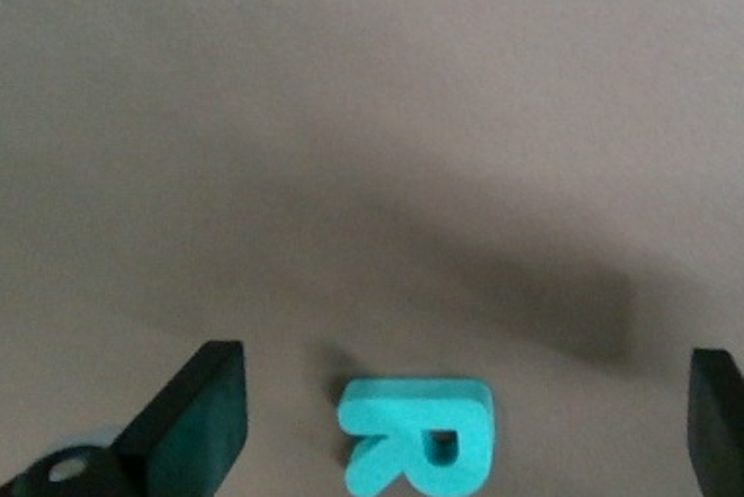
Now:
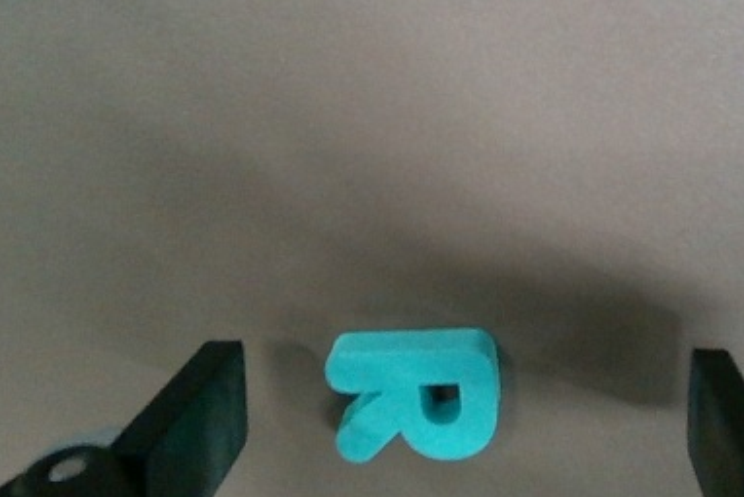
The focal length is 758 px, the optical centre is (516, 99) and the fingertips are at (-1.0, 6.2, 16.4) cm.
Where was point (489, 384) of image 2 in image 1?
[484, 431]
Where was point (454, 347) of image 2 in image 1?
[454, 397]
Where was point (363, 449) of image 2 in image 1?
[369, 486]
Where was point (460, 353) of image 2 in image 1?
[459, 403]
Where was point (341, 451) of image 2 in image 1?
[349, 487]
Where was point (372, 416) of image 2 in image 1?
[378, 456]
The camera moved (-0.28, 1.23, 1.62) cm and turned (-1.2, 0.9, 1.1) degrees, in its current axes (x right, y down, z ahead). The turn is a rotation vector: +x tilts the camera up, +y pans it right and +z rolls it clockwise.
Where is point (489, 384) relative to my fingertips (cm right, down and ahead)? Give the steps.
Match in image 1: (484, 431)
Lens distortion: small
Without the rotation = (484, 431) rotated by (1.2, -0.9, -1.1) degrees = (479, 413)
Parallax in y = 413 - 384 = 29 px
Pixels from centre = 413 - 99 = 314 px
Depth = (focal length · move down - pixels from centre · move ahead) / parallax = (758 · 1.23 - 314 · 1.62) / 29 = (932.34 - 508.68) / 29 = 423.66 / 29 = 14.6 cm
Right of the camera = (x - centre x) · depth / focal length = (489 - 516) · 14.6 / 758 = -0.5 cm
Down from the camera = (y - centre y) · depth / focal length = (384 - 99) · 14.6 / 758 = 5.5 cm
From the fingertips = (right, down, depth) - fingertips = (-0.5, 5.5, 14.6) - (-1.0, 6.2, 16.4) = (0.5, -0.7, -1.8) cm
Would the fingertips close on that exact spot? yes
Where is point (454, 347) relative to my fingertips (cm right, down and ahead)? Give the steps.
Match in image 1: (454, 397)
Lens distortion: small
Without the rotation = (454, 397) rotated by (1.2, -0.9, -1.1) degrees = (448, 380)
Parallax in y = 380 - 347 = 33 px
Pixels from centre = 380 - 99 = 281 px
Depth = (focal length · move down - pixels from centre · move ahead) / parallax = (758 · 1.23 - 281 · 1.62) / 33 = (932.34 - 455.22) / 33 = 477.12 / 33 = 14.5 cm
Right of the camera = (x - centre x) · depth / focal length = (454 - 516) · 14.5 / 758 = -1.2 cm
Down from the camera = (y - centre y) · depth / focal length = (347 - 99) · 14.5 / 758 = 4.7 cm
From the fingertips = (right, down, depth) - fingertips = (-1.2, 4.7, 14.5) - (-1.0, 6.2, 16.4) = (-0.2, -1.5, -1.9) cm
Would the fingertips close on that exact spot? maybe
